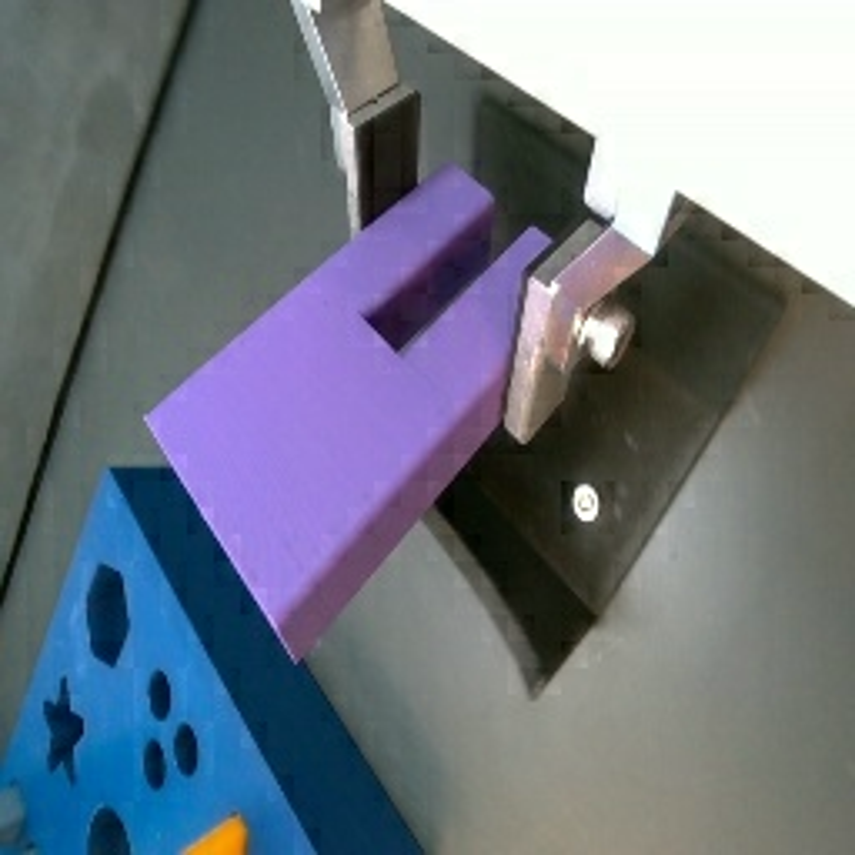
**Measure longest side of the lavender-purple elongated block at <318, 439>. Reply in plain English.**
Maybe 0.107 meters.

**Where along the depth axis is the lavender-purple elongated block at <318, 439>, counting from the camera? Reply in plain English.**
0.122 meters from the camera.

